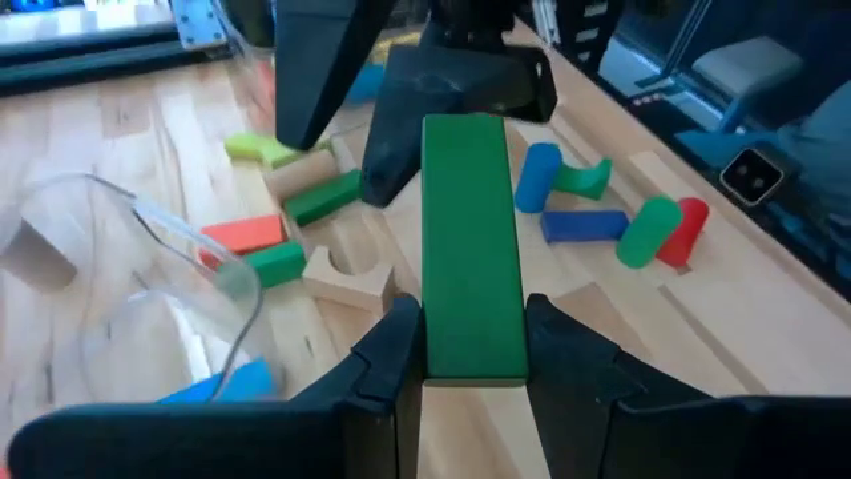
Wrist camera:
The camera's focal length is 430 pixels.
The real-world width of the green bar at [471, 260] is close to 2.3 centimeters.
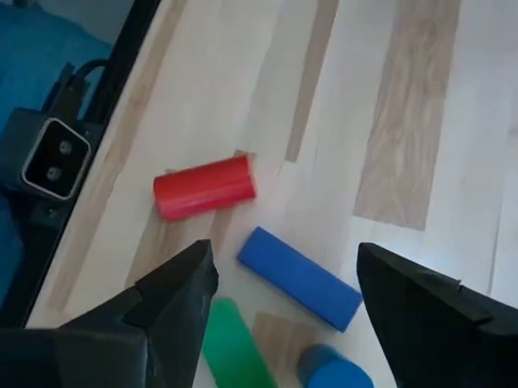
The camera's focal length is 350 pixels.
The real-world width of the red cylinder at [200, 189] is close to 2.7 centimeters.
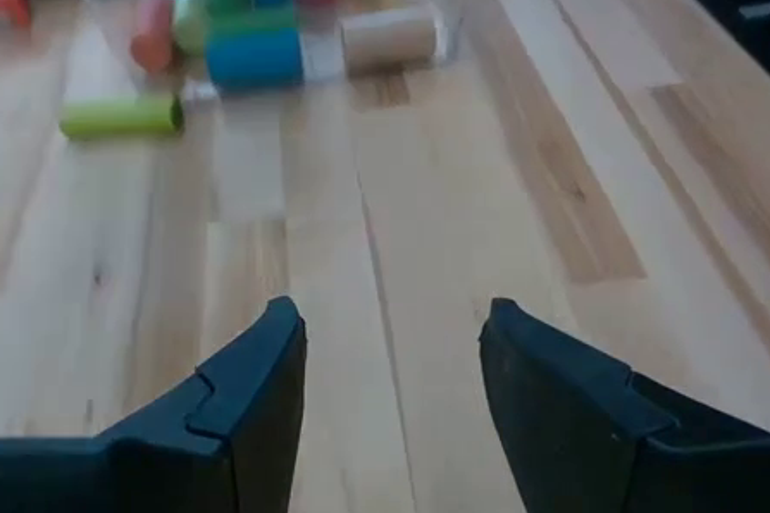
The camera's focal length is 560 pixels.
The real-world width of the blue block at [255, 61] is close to 3.5 centimeters.
